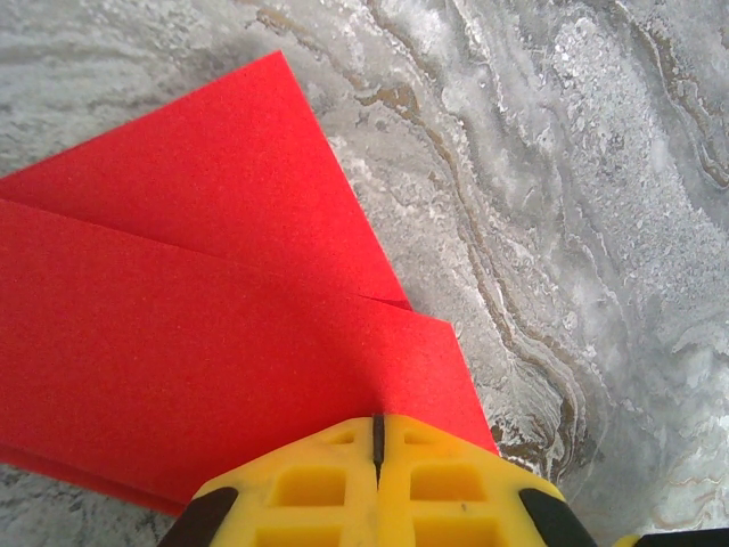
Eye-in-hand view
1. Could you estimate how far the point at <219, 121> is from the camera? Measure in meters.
About 0.071 m from the camera.
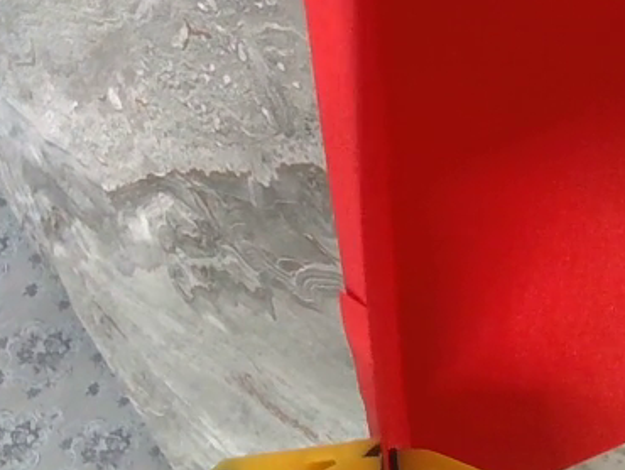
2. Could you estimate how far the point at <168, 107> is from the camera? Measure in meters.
About 0.255 m from the camera.
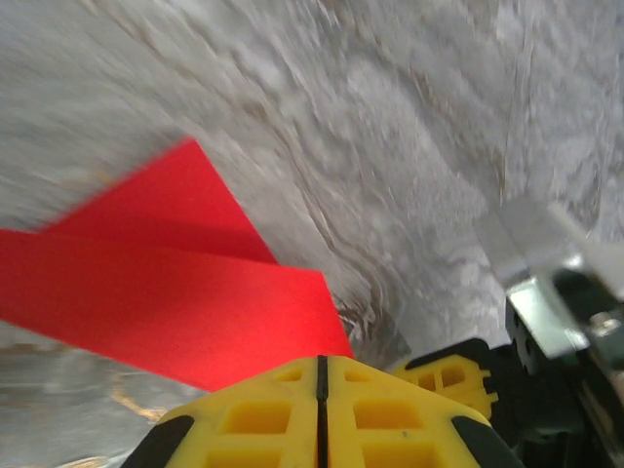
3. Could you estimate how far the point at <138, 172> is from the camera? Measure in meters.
About 0.122 m from the camera.
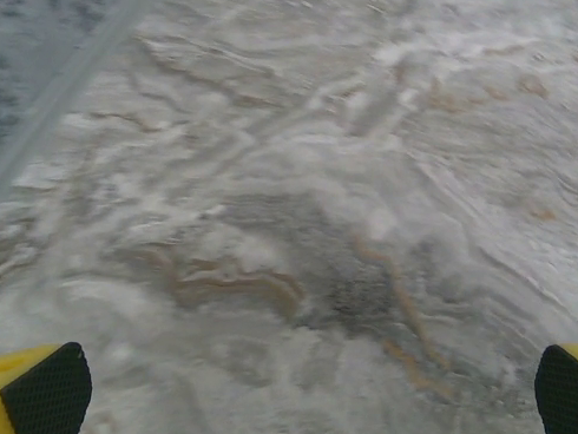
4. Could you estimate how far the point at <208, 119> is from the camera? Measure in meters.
About 0.240 m from the camera.
